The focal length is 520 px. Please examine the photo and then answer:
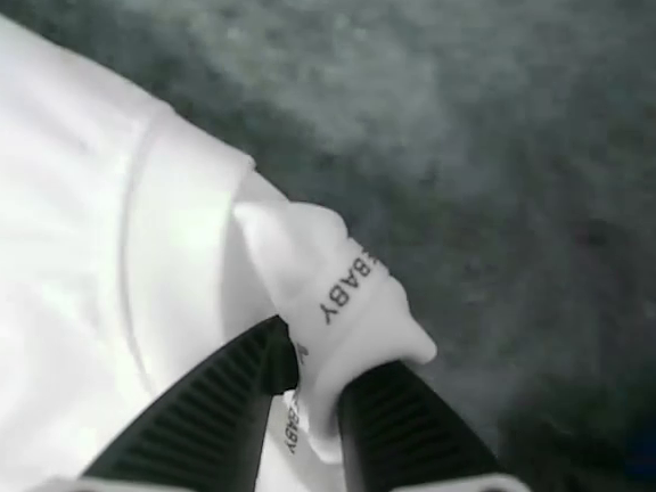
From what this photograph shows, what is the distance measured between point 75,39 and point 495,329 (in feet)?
0.391

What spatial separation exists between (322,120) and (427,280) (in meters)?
0.047

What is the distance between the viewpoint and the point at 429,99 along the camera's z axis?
4.45 inches

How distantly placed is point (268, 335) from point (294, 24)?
0.068m

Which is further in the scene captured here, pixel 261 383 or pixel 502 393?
pixel 502 393

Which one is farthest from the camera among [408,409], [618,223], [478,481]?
[618,223]

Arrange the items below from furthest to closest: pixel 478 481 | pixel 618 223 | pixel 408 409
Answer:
1. pixel 618 223
2. pixel 408 409
3. pixel 478 481

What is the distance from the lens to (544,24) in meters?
0.108

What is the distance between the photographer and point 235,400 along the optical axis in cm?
9.9

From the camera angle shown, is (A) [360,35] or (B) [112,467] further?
(A) [360,35]

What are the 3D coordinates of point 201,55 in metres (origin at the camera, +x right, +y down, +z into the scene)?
(-0.027, -0.040, 0.109)

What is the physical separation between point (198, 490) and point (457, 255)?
78mm

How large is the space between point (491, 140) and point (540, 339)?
0.055 m

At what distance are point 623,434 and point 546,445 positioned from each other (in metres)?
0.022

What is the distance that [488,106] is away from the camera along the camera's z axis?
0.373 feet

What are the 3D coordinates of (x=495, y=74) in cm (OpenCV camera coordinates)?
(3.6, -3.7, 11.1)

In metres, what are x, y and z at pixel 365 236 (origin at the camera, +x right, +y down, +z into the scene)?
(0.009, -0.002, 0.125)

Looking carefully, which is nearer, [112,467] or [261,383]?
[112,467]

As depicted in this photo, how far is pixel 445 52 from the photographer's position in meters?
0.110

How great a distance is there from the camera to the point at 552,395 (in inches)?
5.58

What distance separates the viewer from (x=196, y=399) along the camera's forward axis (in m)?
0.098

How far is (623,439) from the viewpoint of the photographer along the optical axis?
0.481 ft

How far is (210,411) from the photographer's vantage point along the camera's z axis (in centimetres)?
9.5
